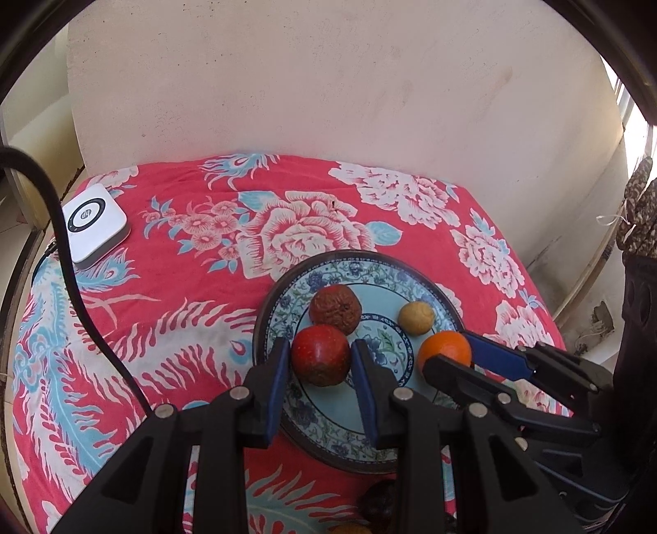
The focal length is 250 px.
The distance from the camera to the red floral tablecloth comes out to 141mm.
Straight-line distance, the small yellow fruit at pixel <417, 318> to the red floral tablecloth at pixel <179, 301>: 152mm.
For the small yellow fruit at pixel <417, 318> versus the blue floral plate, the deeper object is the small yellow fruit.
